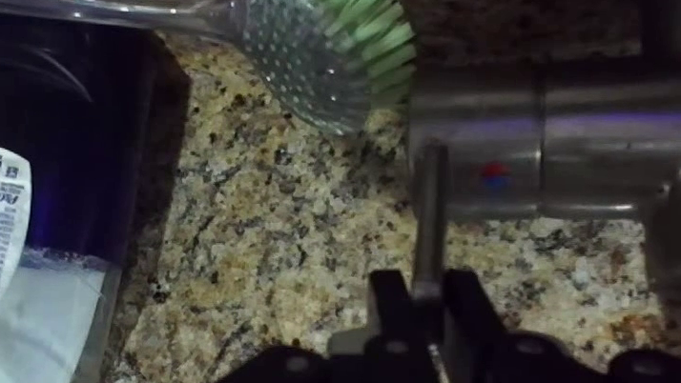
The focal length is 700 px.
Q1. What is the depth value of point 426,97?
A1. 22.1 cm

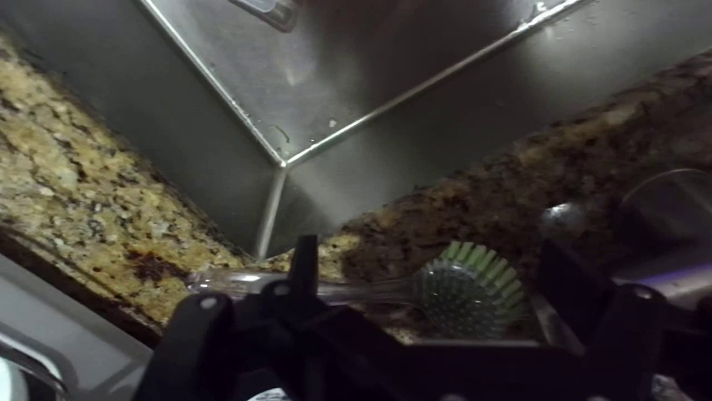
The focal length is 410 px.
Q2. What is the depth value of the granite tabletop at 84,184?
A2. 24.6 cm

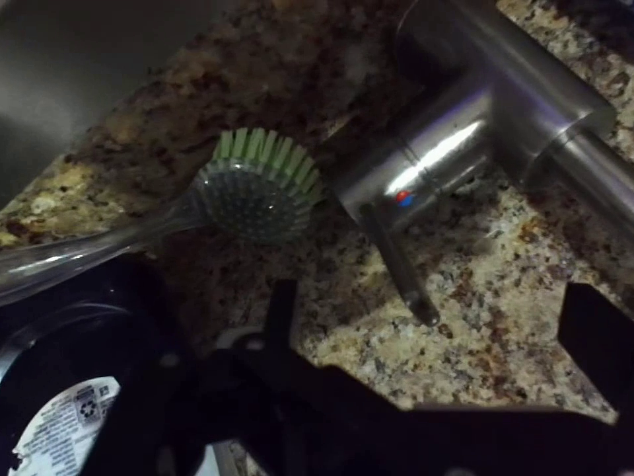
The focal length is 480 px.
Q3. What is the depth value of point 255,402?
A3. 11.4 cm

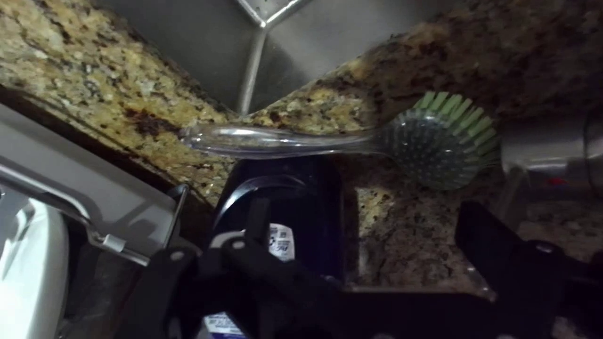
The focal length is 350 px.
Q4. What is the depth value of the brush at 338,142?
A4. 23.7 cm

